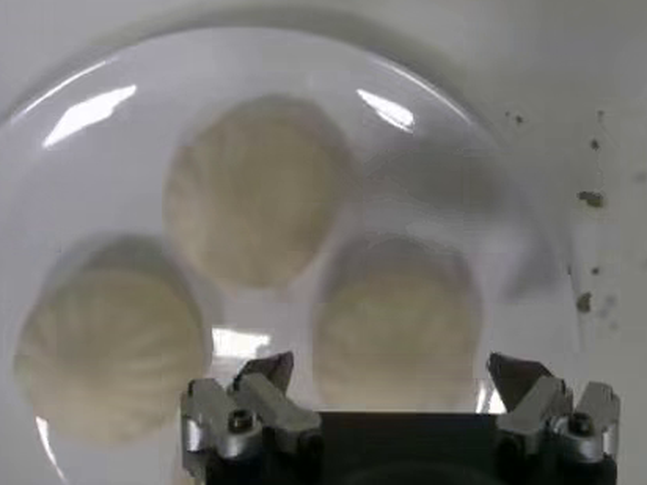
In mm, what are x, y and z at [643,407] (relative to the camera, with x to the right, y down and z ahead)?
(175, 90, 266)

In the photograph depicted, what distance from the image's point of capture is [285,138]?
0.831 ft

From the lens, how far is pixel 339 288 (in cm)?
26.1

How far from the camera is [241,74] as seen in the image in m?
0.25

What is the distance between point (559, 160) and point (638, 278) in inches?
3.05

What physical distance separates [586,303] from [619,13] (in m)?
0.16

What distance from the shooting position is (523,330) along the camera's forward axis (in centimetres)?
24.8

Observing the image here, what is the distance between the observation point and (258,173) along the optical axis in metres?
0.26

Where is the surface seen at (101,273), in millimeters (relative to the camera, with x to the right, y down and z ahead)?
(-108, 15, 261)

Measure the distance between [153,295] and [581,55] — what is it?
254 millimetres

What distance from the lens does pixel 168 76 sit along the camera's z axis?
0.813 ft

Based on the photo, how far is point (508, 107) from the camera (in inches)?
10.38

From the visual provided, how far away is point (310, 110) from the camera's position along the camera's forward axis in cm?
24.9

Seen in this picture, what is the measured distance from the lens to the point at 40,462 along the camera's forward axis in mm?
263

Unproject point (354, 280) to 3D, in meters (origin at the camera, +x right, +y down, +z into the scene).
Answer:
(0.016, 0.019, 0.260)

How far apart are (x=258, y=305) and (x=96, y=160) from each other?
10.3cm

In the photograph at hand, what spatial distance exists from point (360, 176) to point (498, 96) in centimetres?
8.7

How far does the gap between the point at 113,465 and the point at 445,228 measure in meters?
0.20
